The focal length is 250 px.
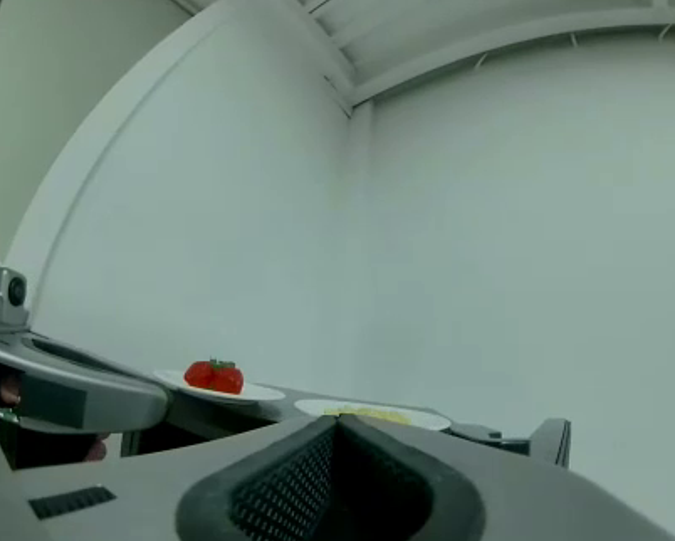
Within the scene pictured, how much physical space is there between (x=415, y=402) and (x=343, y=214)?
85.3cm

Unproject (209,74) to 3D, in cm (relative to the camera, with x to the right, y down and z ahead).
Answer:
(-46.4, -71.6, 75.2)

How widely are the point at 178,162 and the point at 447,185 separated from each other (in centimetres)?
94.8

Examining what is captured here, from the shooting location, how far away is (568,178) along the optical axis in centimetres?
64.9

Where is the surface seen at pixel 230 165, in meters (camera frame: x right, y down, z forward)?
(-0.359, -0.358, 0.800)

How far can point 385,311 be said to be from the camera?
0.935m

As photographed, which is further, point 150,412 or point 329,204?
point 329,204

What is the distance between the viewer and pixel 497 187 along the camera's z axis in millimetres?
810

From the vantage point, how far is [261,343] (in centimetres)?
78.9

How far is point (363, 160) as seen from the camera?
1.232 metres

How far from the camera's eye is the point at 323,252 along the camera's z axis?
1082 millimetres

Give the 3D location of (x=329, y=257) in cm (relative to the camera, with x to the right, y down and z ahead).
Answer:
(-3.4, -5.6, 111.4)

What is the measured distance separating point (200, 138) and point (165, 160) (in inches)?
5.87

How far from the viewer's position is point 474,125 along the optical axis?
95.1 cm

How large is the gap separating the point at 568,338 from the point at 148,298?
112.4 cm

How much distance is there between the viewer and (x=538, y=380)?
549 mm

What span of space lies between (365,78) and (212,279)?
55.74 inches

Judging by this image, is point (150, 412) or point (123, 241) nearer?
point (150, 412)

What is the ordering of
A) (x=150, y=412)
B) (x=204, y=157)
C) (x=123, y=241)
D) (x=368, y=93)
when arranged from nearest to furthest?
1. (x=150, y=412)
2. (x=123, y=241)
3. (x=204, y=157)
4. (x=368, y=93)

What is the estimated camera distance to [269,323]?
828mm

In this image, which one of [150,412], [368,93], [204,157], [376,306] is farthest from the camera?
[368,93]

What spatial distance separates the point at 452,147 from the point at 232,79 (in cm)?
92.8

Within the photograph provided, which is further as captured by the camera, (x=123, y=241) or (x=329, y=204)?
(x=329, y=204)
